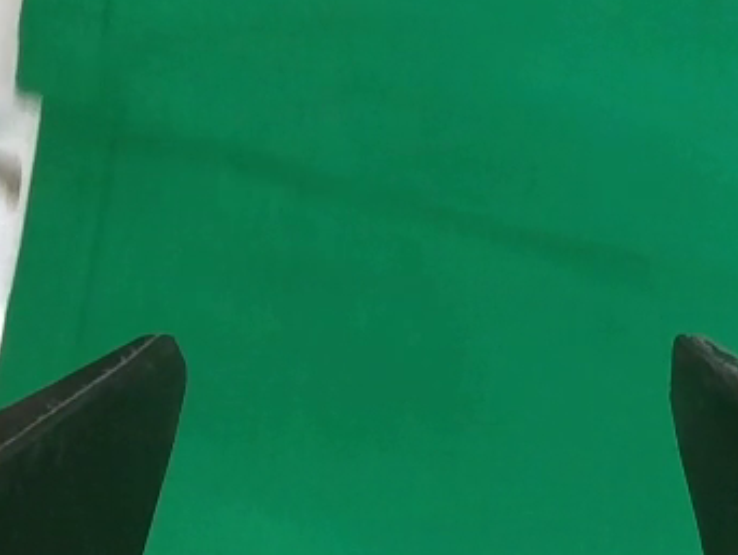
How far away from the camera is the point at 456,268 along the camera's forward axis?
25.6 cm

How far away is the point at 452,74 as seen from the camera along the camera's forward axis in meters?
0.24

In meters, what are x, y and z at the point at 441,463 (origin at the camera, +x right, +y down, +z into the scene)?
(0.023, 0.058, 0.269)

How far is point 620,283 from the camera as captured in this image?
0.859ft

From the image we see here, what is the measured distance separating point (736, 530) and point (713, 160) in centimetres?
17.2

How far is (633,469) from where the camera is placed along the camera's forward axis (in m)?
0.28

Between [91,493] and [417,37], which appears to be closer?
[91,493]

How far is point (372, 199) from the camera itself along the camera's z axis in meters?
0.25

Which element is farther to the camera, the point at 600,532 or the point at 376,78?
the point at 600,532

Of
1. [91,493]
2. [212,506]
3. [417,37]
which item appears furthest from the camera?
[212,506]

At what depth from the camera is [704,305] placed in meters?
0.27

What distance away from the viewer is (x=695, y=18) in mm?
246

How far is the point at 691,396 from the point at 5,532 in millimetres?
97

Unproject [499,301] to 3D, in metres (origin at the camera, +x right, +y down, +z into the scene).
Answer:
(0.041, 0.007, 0.260)

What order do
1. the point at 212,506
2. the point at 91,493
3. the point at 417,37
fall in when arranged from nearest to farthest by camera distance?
1. the point at 91,493
2. the point at 417,37
3. the point at 212,506

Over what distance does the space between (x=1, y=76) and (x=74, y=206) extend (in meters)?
0.04

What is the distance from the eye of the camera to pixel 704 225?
26.0cm

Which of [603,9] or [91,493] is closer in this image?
[91,493]

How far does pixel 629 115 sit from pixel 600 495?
125 millimetres

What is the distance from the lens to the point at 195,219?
247 mm

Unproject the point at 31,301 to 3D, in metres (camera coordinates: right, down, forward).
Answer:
(-0.094, 0.006, 0.248)

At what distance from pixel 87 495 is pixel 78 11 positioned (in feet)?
0.52
